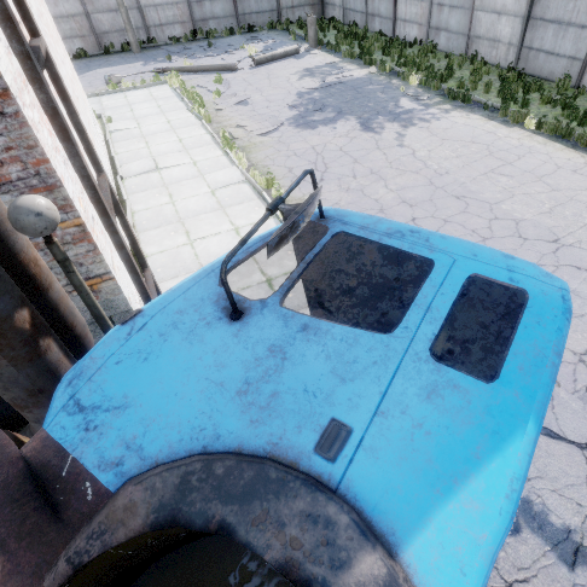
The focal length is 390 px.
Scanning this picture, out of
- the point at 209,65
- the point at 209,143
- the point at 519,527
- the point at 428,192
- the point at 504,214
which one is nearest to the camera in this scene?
the point at 519,527

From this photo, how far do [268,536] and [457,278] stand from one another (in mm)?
1613

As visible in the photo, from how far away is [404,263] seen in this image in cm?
300

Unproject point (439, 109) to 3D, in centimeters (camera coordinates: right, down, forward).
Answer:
(508, -640, 1303)

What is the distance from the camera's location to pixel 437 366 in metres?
1.86

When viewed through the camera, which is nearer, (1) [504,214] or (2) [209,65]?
(1) [504,214]

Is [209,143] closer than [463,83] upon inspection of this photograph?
Yes

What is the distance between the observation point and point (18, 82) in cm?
429

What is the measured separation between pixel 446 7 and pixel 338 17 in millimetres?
10274

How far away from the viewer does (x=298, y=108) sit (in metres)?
14.2

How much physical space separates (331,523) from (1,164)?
4662 millimetres

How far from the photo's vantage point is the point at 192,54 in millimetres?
21221

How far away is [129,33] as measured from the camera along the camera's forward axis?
74.0ft

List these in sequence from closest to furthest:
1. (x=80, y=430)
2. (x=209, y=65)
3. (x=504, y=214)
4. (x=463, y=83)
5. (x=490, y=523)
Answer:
(x=490, y=523) → (x=80, y=430) → (x=504, y=214) → (x=463, y=83) → (x=209, y=65)

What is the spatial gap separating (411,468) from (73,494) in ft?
5.08

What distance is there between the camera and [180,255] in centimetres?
824

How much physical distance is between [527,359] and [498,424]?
377 millimetres

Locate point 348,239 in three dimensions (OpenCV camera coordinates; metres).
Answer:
(0.46, -0.44, 3.14)

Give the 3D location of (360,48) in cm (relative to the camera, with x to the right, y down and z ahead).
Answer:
(328, -1176, 1834)

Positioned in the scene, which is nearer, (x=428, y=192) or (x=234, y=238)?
(x=234, y=238)

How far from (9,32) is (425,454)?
2883 mm

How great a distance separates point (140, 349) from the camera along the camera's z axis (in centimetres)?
232

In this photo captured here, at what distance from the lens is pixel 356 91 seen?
597 inches
